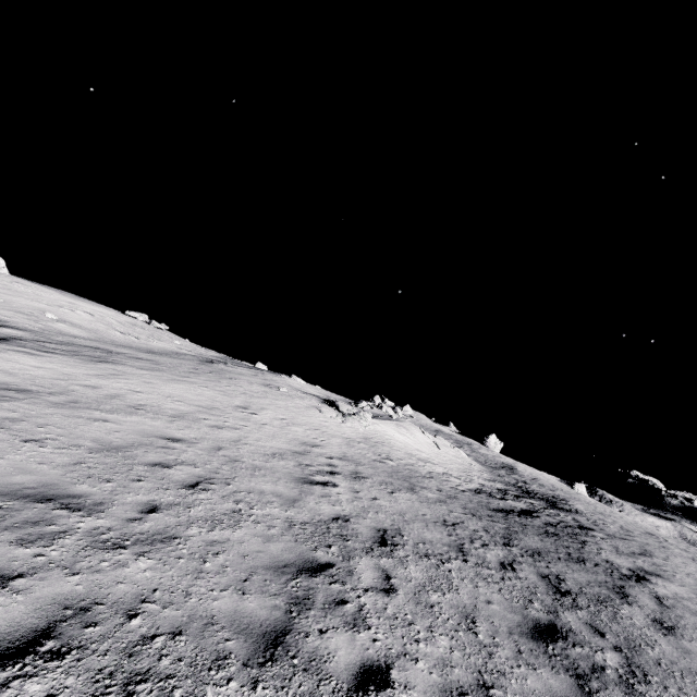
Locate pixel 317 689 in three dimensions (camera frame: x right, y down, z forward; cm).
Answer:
(-30, 335, 342)

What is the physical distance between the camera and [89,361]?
1423cm

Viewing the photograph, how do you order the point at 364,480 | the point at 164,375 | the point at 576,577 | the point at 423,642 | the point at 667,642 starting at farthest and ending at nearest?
the point at 164,375
the point at 364,480
the point at 576,577
the point at 667,642
the point at 423,642

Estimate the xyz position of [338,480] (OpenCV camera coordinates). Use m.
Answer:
(-0.31, 4.02, 10.59)

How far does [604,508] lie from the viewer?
27.5 meters

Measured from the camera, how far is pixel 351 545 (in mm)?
6770

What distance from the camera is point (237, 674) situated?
3312mm

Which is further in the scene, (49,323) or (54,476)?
(49,323)

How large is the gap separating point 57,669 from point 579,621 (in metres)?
8.12

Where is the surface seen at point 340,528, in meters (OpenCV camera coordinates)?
(-0.17, 3.80, 7.36)

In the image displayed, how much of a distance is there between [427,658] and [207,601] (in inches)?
110

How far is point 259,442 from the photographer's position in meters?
11.8

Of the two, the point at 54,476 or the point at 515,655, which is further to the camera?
the point at 54,476

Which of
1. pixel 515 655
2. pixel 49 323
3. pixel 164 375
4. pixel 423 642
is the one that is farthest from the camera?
pixel 49 323

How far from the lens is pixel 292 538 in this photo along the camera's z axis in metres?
6.30

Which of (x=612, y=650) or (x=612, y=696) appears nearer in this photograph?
(x=612, y=696)

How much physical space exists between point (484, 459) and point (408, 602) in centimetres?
3276

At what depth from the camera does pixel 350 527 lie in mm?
7566

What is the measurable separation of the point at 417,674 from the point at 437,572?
2956 millimetres

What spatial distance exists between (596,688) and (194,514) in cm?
645

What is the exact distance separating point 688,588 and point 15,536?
16247 mm

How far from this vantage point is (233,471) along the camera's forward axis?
858 cm

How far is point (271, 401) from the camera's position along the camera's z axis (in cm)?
1739
